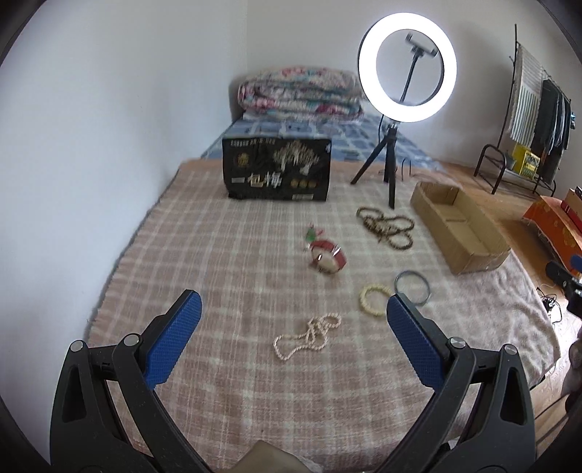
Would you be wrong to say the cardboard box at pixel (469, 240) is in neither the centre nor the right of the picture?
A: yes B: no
A
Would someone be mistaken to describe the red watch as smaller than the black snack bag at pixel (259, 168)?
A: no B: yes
A
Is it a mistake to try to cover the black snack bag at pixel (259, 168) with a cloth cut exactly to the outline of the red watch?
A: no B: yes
B
